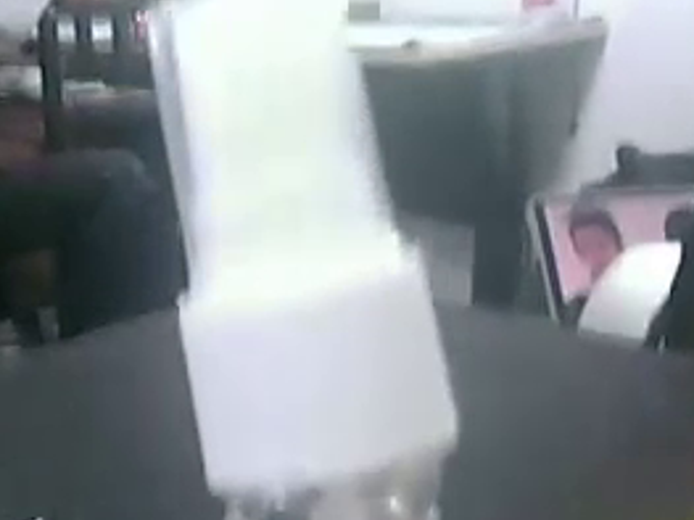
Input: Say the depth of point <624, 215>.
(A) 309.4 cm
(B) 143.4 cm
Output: (B)
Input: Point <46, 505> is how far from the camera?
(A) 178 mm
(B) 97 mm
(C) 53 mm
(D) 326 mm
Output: (D)
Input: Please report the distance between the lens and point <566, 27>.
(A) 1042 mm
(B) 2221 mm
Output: (B)
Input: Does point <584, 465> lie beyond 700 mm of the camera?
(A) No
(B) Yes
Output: (A)
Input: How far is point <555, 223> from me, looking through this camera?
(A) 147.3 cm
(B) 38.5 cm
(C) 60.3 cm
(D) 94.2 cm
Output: (A)
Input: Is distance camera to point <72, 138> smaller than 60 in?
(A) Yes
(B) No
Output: (B)
